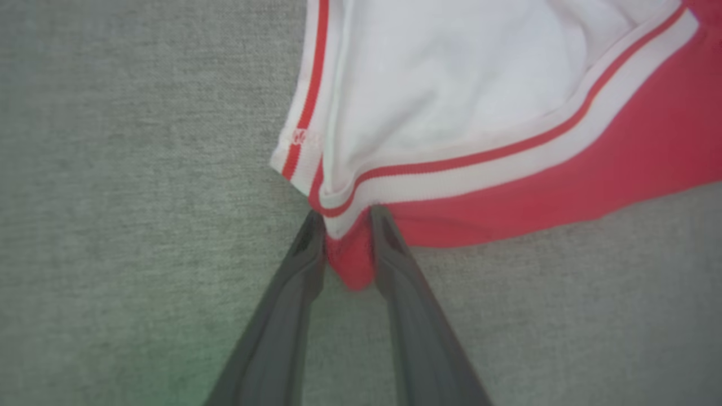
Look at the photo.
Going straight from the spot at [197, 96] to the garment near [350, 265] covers 78 millimetres.
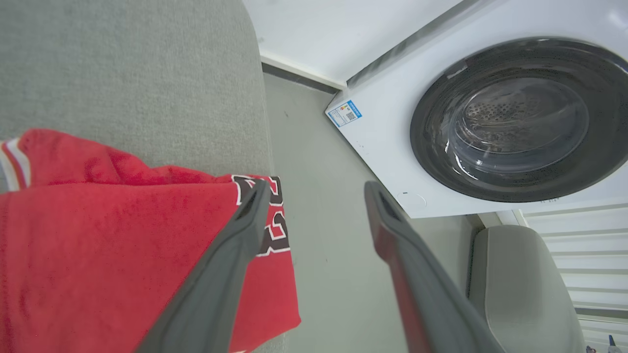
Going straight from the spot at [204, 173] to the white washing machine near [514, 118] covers 692 millimetres.
